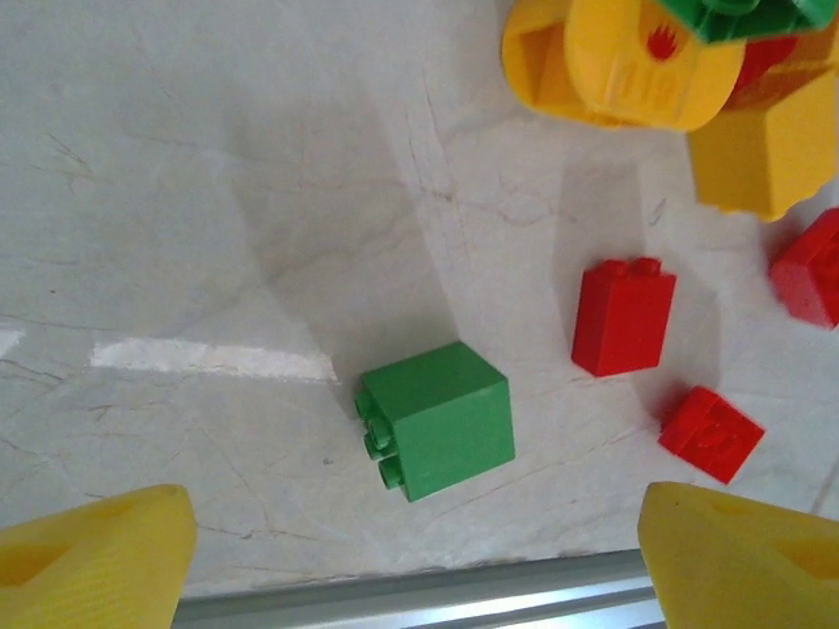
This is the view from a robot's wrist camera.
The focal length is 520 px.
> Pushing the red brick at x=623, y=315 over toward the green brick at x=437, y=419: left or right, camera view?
left
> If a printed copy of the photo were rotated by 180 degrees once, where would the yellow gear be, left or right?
left
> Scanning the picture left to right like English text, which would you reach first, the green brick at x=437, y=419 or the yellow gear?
the green brick
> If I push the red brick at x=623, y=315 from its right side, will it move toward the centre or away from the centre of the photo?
toward the centre
